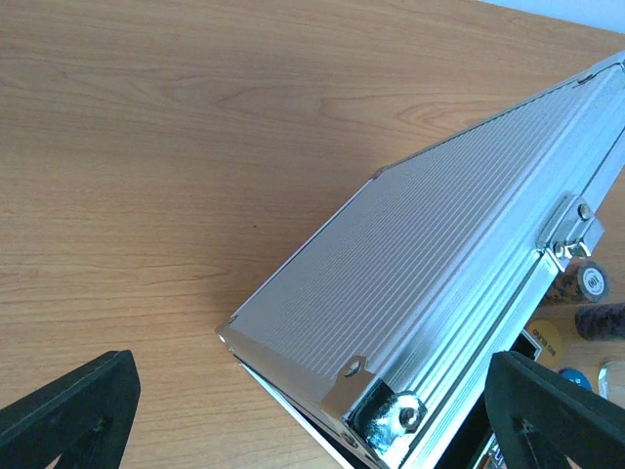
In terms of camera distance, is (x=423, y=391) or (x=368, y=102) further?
(x=368, y=102)

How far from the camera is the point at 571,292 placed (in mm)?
364

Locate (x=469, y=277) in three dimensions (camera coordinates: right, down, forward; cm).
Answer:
(5.0, 1.3, 12.0)

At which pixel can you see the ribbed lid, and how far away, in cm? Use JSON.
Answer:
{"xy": [439, 254], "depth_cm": 13.6}

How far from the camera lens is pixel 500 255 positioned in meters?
0.12

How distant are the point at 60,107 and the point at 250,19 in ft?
0.70

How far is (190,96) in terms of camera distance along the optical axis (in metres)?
0.37

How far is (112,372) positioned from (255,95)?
350mm

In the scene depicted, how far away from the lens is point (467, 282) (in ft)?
0.39

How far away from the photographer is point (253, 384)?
12.44 inches

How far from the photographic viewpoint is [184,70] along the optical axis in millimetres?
373

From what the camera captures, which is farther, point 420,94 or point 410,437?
point 420,94

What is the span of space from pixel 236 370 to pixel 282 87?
0.925 feet

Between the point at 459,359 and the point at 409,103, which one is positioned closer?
the point at 459,359

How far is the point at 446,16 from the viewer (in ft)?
1.64

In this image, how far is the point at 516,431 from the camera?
8.2 centimetres

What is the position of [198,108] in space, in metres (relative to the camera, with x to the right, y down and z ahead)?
(-0.106, -0.123, 0.366)

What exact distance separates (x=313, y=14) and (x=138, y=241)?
323mm
